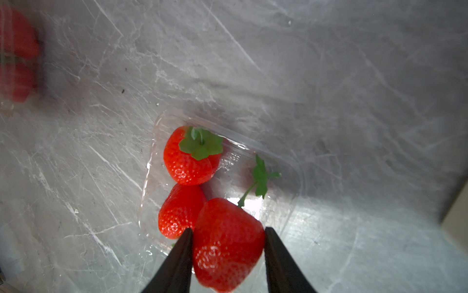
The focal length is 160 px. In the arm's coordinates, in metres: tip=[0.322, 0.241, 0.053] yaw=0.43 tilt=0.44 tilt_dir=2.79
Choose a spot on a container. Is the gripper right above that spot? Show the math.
Container: pixel (231, 180)
Where the gripper would land: (230, 236)
Gap right in the image ~ -0.013 m
Gap up in the image ~ 0.016 m
Image right, in the arm's axes = (cos(yaw), sin(yaw)) = (cos(0.43), sin(0.43)) = (0.909, 0.417)
Image up, in the arm's axes = (-sin(yaw), cos(yaw)) = (-0.417, 0.909)
Move = gap right * image right + gap up * image up = -0.013 * (0.909, 0.417) + 0.016 * (-0.417, 0.909) = (-0.018, 0.009) m
Target = tip + move = (0.322, 0.241) + (-0.018, 0.009) = (0.304, 0.250) m
Length of the move = sqrt((-0.018)**2 + 0.009**2) = 0.02012 m
Lined up (within 0.02 m)? 0.02012 >= 0.02, so no
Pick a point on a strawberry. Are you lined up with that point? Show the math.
Strawberry: pixel (194, 147)
Where the gripper would land: (230, 236)
Gap right in the image ~ -0.027 m
Gap up in the image ~ 0.046 m
Image right, in the arm's axes = (cos(yaw), sin(yaw)) = (cos(0.43), sin(0.43)) = (0.909, 0.417)
Image up, in the arm's axes = (-sin(yaw), cos(yaw)) = (-0.417, 0.909)
Move = gap right * image right + gap up * image up = -0.027 * (0.909, 0.417) + 0.046 * (-0.417, 0.909) = (-0.044, 0.031) m
Target = tip + move = (0.322, 0.241) + (-0.044, 0.031) = (0.278, 0.272) m
Length of the move = sqrt((-0.044)**2 + 0.031**2) = 0.054 m
Lined up (within 0.02 m)? 0.054 >= 0.02, so no
